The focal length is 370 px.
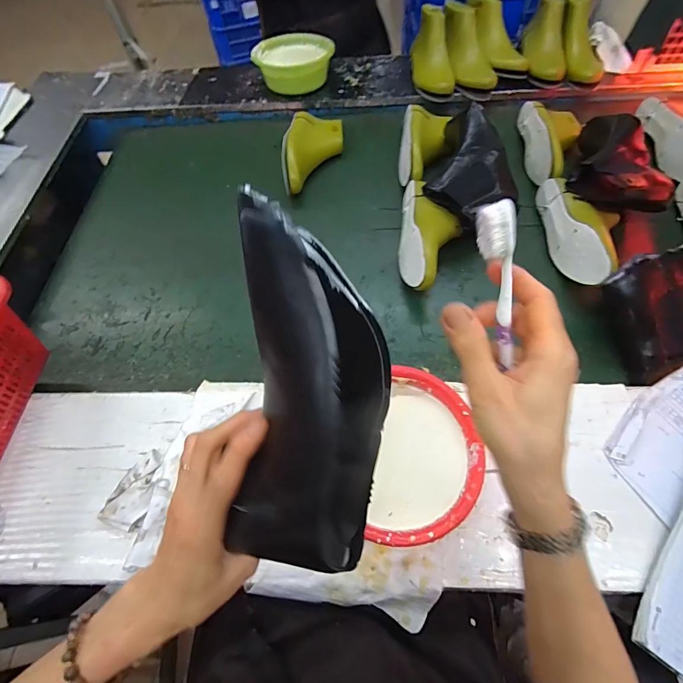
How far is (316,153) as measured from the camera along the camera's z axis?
2.609ft

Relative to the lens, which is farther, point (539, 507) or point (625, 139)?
point (625, 139)

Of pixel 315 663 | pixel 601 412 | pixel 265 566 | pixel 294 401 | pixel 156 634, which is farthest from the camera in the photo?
pixel 601 412

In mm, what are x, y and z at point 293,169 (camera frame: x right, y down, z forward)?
(-96, -343, 746)

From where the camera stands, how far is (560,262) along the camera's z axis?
65.0 centimetres

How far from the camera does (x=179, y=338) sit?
631 millimetres

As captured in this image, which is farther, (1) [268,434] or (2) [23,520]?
(2) [23,520]

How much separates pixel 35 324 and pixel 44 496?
0.336 m

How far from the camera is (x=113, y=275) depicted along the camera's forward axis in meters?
0.713

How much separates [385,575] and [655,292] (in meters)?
0.522

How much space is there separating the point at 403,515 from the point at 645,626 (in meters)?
0.265

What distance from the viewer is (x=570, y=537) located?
23.1 cm

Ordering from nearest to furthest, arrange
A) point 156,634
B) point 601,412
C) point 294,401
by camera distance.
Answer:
point 294,401 < point 156,634 < point 601,412

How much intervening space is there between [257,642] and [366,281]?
0.526 m

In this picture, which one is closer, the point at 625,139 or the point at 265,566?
the point at 265,566

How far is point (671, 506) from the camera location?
16.94 inches

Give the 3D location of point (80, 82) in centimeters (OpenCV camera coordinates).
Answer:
(-70.2, -69.5, 100.7)

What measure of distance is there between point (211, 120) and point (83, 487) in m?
0.871

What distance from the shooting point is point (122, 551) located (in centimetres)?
44.3

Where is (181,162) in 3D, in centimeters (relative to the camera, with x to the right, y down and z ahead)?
(-37.3, -41.8, 87.6)

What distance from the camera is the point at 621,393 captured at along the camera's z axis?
504mm

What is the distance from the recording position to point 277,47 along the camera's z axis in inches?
36.43

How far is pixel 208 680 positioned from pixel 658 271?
0.773 meters
